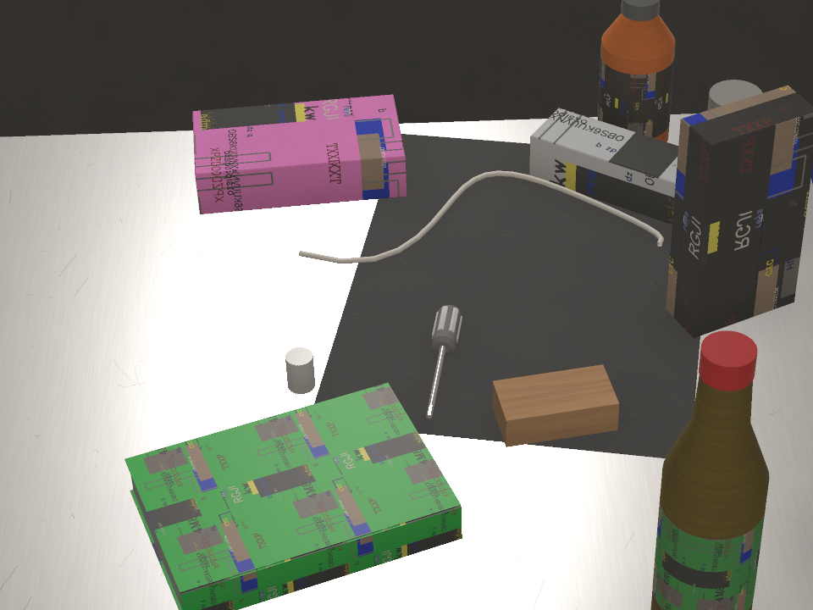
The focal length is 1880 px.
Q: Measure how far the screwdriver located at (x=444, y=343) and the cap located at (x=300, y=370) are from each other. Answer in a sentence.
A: The cap located at (x=300, y=370) lies at a distance from the screwdriver located at (x=444, y=343) of about 0.11 meters.
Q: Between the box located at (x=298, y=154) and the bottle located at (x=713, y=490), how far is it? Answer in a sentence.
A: The real-world distance between the bottle located at (x=713, y=490) and the box located at (x=298, y=154) is approximately 0.56 meters.
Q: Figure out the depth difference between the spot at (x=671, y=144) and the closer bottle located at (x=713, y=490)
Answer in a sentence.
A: The front-to-back separation from the bottle located at (x=713, y=490) back to the spot at (x=671, y=144) is 0.45 meters.
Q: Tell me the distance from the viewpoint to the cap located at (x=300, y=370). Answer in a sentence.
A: Along the camera's viewing axis, the cap located at (x=300, y=370) is 1.32 meters out.
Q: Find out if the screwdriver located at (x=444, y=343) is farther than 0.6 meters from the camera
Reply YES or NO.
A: YES.
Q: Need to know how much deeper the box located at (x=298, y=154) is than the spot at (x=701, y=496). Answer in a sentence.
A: The box located at (x=298, y=154) sits deeper in the scene than the spot at (x=701, y=496), by 0.45 meters.
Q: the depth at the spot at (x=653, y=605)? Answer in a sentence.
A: The estimated depth of the spot at (x=653, y=605) from the camera is 1.13 meters.
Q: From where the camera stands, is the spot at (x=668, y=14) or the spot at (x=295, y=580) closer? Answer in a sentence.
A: Checking the spot at (x=668, y=14) against the spot at (x=295, y=580), the one with less depth is the spot at (x=295, y=580).
